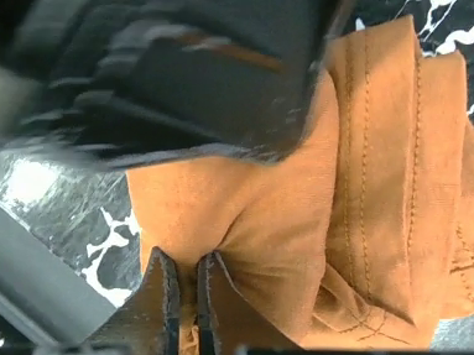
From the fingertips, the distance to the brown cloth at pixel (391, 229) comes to 6 centimetres.
